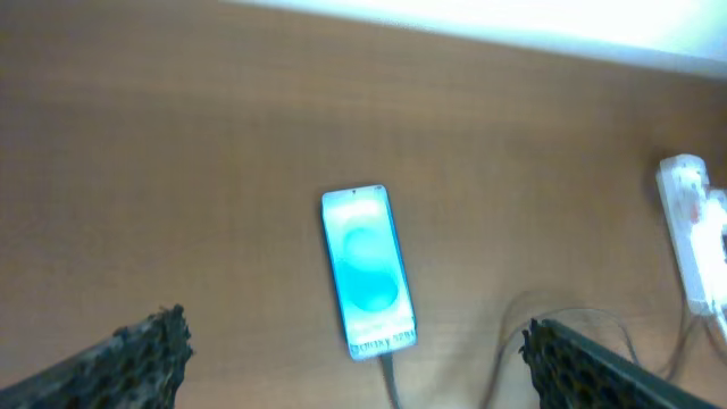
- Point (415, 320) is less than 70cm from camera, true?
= yes
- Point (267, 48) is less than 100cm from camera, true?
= yes
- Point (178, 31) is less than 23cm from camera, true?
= no
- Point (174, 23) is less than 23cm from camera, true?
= no
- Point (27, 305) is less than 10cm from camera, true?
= no
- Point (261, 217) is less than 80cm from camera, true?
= yes
